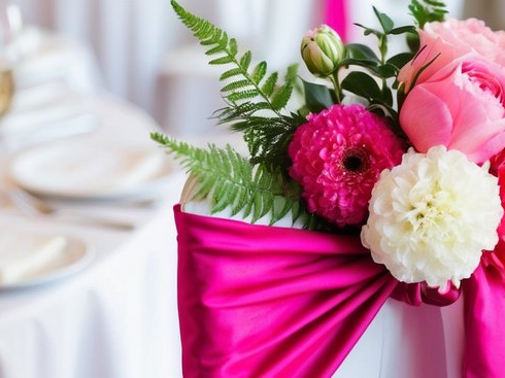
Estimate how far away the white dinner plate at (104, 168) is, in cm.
206.1
